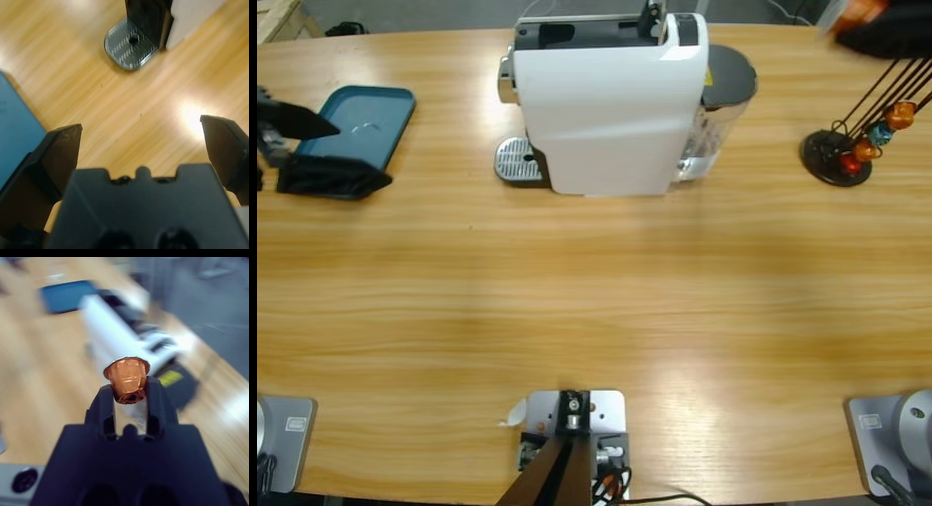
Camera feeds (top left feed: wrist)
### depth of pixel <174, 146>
29.6 centimeters

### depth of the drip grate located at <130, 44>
29.0 centimeters

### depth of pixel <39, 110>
32.2 centimeters

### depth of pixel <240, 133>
7.7 centimeters

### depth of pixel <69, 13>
33.0 centimeters

